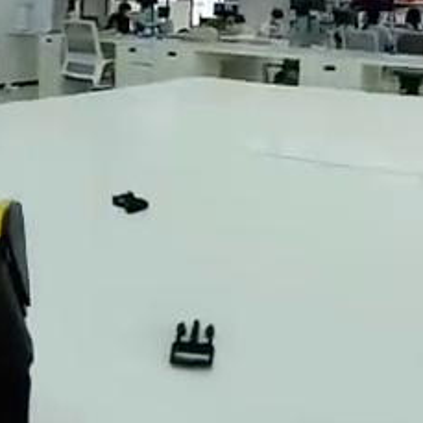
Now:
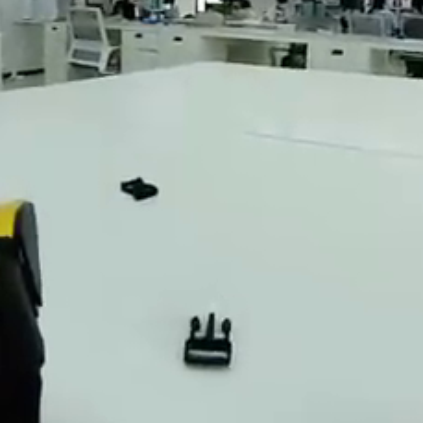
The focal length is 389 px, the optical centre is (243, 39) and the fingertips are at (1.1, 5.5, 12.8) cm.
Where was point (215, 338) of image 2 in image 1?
[199, 342]
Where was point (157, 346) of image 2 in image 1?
[144, 352]
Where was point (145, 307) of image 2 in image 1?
[132, 317]
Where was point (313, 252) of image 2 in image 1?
[297, 265]
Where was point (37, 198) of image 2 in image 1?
[26, 201]
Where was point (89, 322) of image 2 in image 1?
[79, 330]
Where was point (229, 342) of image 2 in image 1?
[213, 346]
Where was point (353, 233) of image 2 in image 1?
[338, 248]
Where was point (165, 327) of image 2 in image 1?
[151, 335]
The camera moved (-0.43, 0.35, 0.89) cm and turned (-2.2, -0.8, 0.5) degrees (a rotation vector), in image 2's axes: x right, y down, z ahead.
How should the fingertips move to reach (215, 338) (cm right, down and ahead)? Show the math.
Match in image 1: (199, 342)
Lens distortion: too large to triangulate
Depth ~ 13.7 cm
Right of the camera ~ -1.3 cm
Down from the camera ~ 13.6 cm
From the fingertips = (right, down, depth) - fingertips = (-1.3, 13.6, 13.7) - (1.1, 5.5, 12.8) = (-2.4, 8.1, 0.9) cm
Is that point where the fingertips would close? no
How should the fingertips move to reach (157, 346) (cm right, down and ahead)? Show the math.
Match in image 1: (144, 352)
Lens distortion: too large to triangulate
Depth ~ 13.5 cm
Right of the camera ~ -4.0 cm
Down from the camera ~ 14.3 cm
From the fingertips = (right, down, depth) - fingertips = (-4.0, 14.3, 13.5) - (1.1, 5.5, 12.8) = (-5.1, 8.8, 0.7) cm
Is that point where the fingertips would close? no
